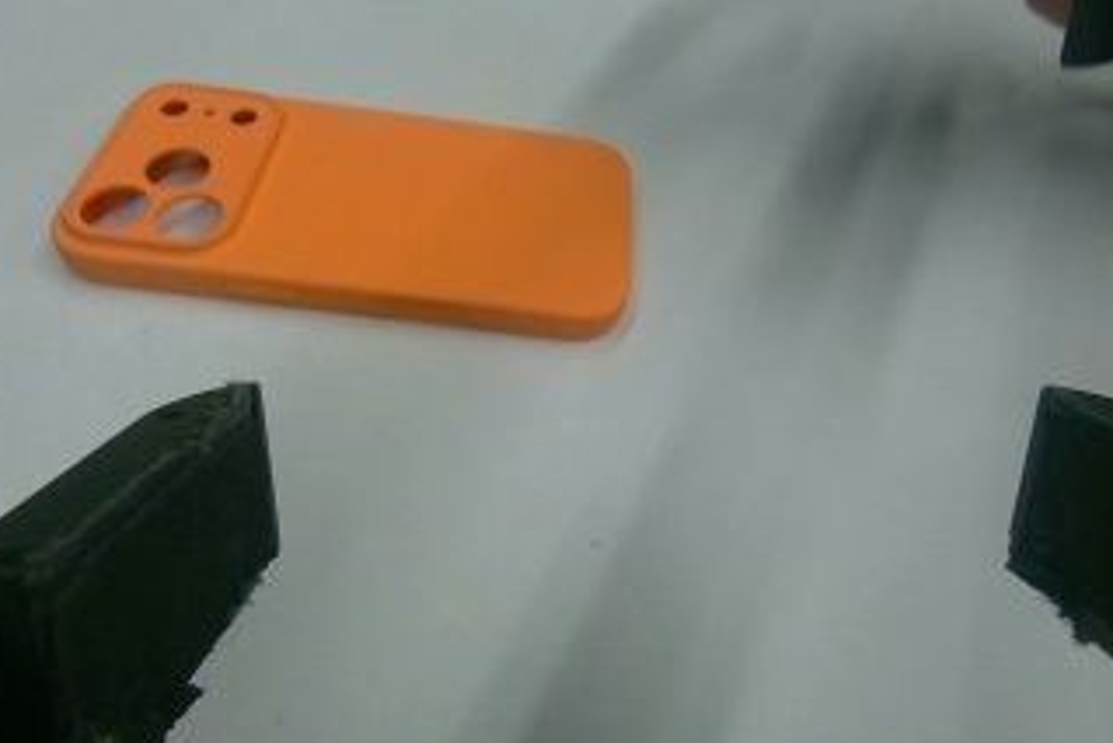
Can u tell how long the phone case at <361, 207> is

15.0 centimetres.

What is the depth value of the phone case at <361, 207>?

21.1 centimetres.

